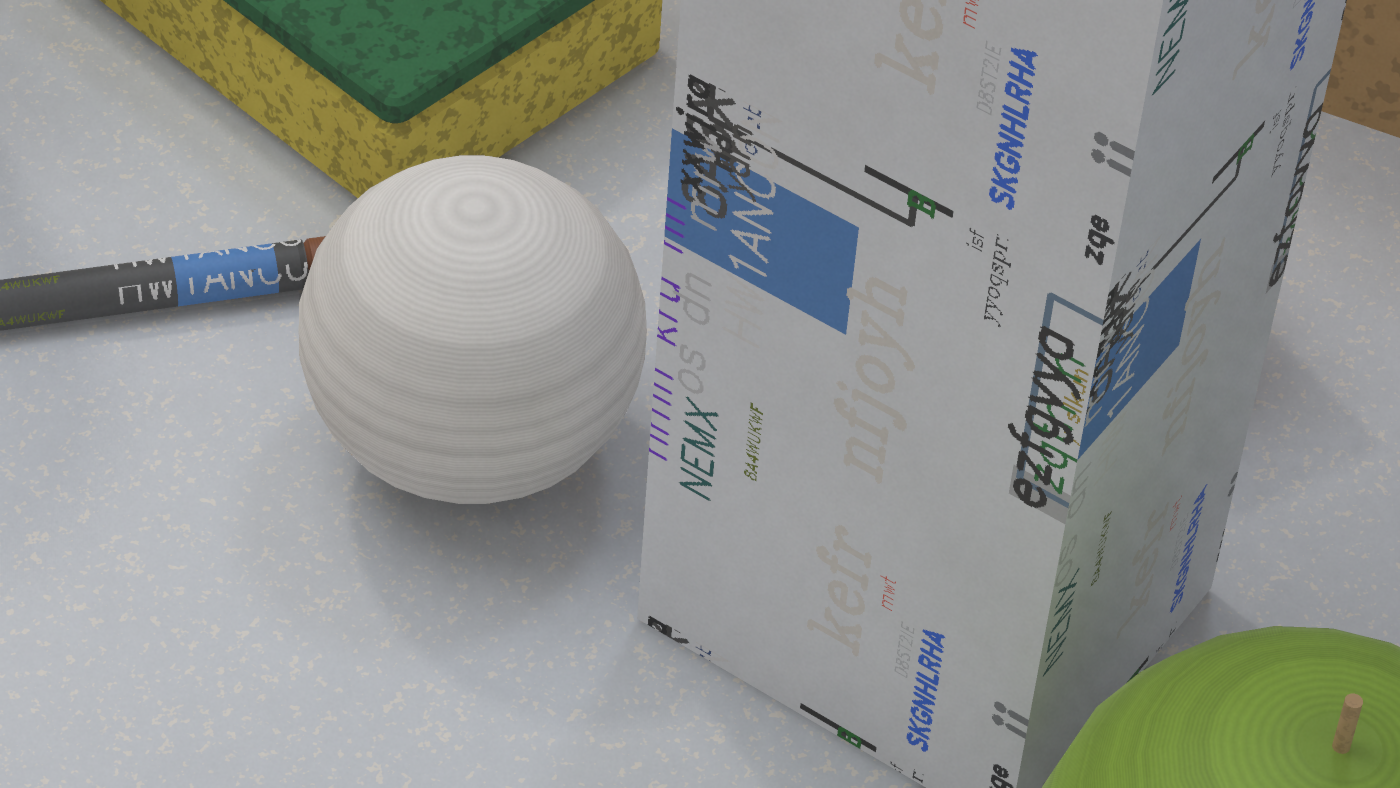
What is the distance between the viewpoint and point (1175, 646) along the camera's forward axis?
675 millimetres

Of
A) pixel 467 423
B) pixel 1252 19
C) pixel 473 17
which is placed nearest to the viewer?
pixel 1252 19

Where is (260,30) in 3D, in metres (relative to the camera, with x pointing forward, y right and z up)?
(0.727, -0.077, 0.064)

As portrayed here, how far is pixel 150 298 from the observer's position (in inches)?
27.85

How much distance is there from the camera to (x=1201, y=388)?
0.619 m

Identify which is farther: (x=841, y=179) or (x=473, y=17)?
(x=473, y=17)

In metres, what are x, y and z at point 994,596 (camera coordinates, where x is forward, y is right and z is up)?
(0.612, 0.043, -0.030)

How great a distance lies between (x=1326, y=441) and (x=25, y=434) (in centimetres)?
22.0

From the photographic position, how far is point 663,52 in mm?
764

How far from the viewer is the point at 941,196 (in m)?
0.565

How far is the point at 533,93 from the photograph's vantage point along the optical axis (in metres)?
0.737

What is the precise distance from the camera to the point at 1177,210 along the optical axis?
0.565m

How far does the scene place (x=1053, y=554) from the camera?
59.7 cm

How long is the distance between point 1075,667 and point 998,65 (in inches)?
4.97

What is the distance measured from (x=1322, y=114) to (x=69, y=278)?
23.1 cm

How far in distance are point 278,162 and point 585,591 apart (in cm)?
11.2

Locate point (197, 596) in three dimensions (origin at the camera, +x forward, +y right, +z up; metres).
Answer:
(0.671, -0.081, -0.033)

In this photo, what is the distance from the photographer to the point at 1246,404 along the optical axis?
646mm

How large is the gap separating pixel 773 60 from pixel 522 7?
6.42 inches

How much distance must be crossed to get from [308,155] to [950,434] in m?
0.183

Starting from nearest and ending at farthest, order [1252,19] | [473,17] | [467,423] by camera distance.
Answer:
[1252,19]
[467,423]
[473,17]

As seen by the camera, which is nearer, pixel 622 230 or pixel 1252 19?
pixel 1252 19
